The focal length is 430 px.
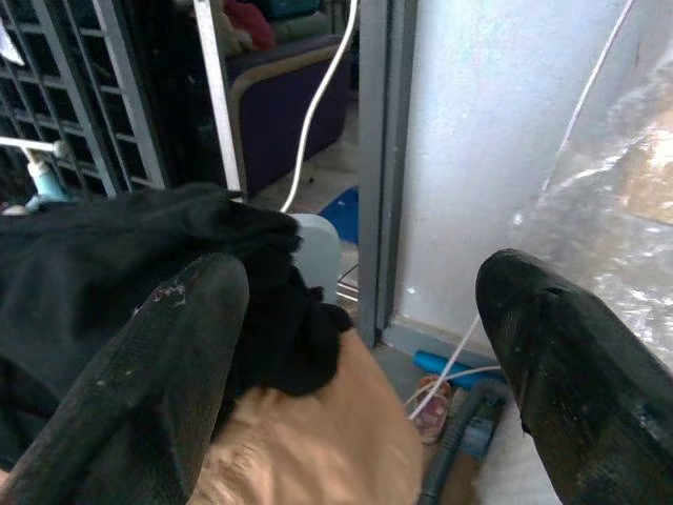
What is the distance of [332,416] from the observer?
9.48 inches

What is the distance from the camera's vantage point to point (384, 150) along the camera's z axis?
77.2cm

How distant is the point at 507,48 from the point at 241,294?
2.134ft

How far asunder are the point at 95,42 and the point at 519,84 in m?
0.943

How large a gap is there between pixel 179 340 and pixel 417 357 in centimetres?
95.9

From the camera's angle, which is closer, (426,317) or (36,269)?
(36,269)

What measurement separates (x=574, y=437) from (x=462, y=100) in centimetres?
69.4

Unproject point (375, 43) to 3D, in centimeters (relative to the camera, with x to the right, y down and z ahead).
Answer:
(5.6, -31.9, 65.4)

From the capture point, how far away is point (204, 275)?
83 mm

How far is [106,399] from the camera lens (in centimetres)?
5.6

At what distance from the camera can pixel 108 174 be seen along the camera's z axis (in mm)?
1172

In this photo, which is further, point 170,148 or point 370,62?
point 170,148

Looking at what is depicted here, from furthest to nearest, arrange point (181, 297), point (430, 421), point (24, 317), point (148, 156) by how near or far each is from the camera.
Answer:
1. point (148, 156)
2. point (430, 421)
3. point (24, 317)
4. point (181, 297)

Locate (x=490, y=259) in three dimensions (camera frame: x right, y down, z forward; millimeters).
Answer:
(35, 2, 99)

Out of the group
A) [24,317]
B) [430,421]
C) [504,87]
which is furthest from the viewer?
[430,421]

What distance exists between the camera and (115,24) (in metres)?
0.922

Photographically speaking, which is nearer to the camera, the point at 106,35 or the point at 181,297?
the point at 181,297

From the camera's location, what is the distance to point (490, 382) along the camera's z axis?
865mm

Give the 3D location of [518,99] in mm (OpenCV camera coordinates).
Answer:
(270, -229, 641)

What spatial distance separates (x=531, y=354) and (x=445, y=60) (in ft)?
2.226

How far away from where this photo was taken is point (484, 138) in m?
0.700

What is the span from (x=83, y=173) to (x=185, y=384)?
1.387 meters

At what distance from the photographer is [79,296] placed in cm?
18.4
